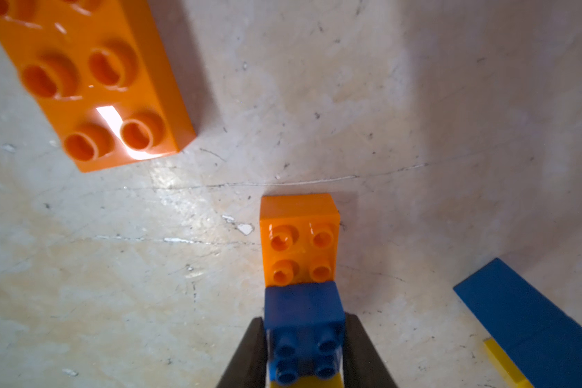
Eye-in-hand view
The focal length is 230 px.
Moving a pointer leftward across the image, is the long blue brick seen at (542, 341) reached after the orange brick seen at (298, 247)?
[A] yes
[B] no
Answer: [B] no
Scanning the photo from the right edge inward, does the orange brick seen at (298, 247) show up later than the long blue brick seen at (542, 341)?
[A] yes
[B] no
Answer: [A] yes
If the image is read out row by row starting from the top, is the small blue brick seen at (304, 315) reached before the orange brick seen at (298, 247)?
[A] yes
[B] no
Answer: [B] no
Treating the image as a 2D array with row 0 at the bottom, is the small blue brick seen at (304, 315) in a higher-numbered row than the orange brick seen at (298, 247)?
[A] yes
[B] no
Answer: [B] no
